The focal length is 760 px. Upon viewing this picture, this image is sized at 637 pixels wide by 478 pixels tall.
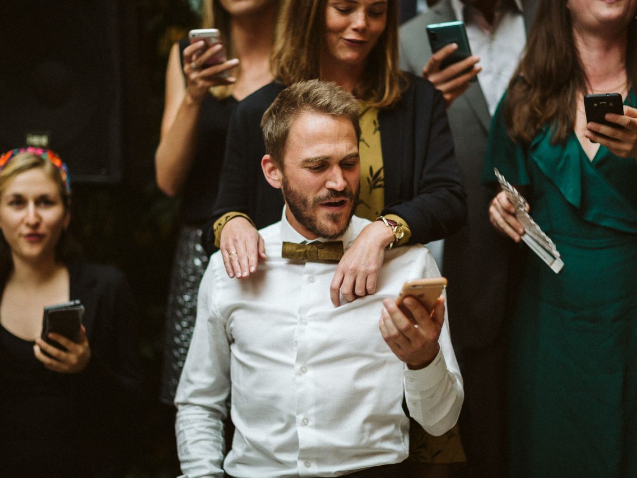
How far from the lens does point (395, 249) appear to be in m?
1.84

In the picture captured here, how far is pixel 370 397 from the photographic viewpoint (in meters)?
1.75

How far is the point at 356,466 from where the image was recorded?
1717 mm

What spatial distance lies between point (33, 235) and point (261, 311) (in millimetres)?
963

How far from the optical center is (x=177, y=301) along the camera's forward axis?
2517mm

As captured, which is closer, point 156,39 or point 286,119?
point 286,119

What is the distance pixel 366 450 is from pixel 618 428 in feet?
2.29

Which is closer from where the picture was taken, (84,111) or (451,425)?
(451,425)

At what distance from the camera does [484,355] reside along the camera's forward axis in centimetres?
234

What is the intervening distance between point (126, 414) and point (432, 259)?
1.20 m

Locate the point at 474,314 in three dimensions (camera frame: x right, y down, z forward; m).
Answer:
(0.47, 0.22, 2.27)

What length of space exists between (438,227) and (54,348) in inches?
44.3

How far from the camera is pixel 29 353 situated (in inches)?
91.5

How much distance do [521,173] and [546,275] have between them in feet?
0.96

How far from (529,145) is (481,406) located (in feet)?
2.66

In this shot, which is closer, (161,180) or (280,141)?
(280,141)

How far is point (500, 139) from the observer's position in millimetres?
2210

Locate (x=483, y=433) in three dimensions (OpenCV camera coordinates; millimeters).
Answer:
(504, 594, 2323)

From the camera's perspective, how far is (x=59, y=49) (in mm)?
2772

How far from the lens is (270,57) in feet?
6.93

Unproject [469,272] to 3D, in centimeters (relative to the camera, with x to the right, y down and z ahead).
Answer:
(46, 10, 230)

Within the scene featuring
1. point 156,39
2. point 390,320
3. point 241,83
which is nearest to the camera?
point 390,320

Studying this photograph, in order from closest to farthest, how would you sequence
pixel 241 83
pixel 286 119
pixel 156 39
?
pixel 286 119 < pixel 241 83 < pixel 156 39
